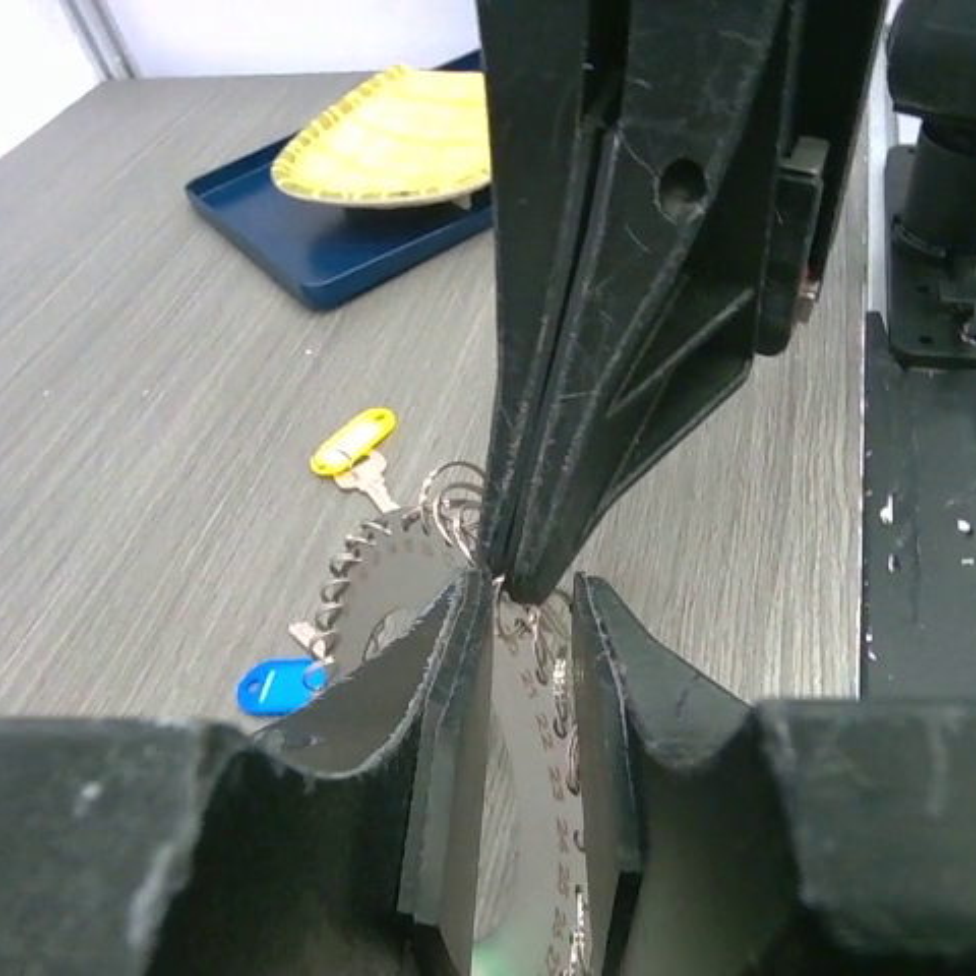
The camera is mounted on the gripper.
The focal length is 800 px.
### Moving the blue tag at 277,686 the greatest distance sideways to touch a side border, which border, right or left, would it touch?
right

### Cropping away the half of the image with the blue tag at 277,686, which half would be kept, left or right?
right

